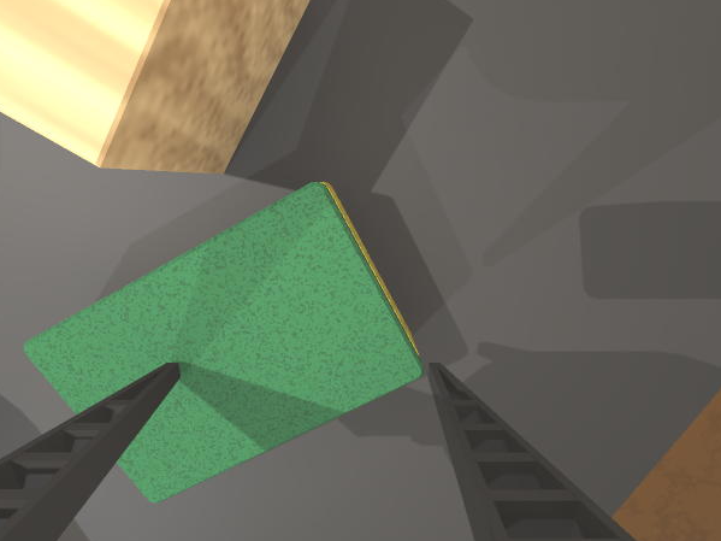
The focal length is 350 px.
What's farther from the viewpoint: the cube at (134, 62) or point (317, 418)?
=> Point (317, 418).
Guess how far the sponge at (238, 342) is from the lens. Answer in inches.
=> 4.0 in.
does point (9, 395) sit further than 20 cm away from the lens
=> No.
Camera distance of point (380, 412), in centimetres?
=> 13.9 cm.
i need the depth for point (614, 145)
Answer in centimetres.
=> 11.5 cm.
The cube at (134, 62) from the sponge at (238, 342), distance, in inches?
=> 2.8 in.
